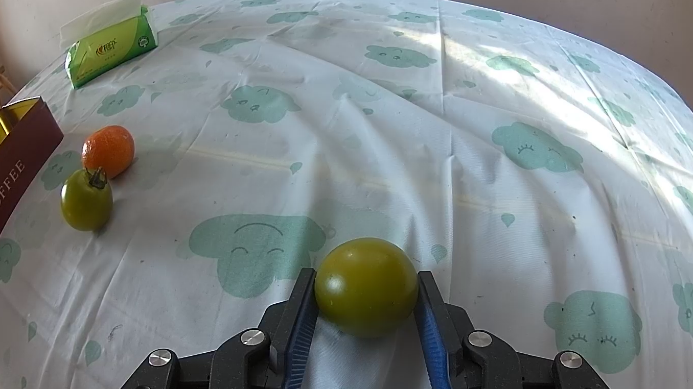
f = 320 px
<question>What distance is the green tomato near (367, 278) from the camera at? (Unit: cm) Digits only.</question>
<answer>9.6</answer>
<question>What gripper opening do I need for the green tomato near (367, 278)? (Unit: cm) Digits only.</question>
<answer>3.5</answer>
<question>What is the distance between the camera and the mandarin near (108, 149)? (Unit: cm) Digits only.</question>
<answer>14.6</answer>
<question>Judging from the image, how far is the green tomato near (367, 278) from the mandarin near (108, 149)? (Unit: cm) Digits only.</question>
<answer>17.7</answer>
